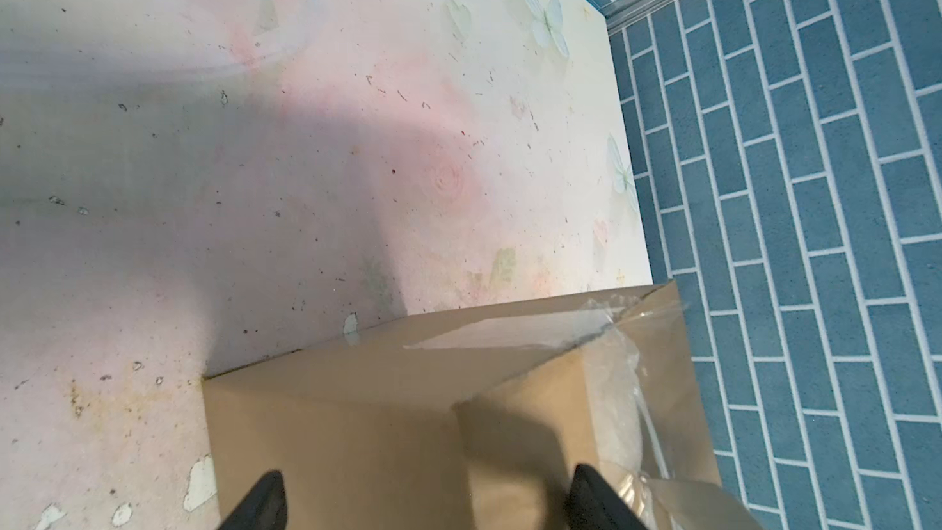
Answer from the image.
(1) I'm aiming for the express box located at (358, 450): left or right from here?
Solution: left
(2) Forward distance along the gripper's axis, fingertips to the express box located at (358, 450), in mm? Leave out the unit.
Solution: 11
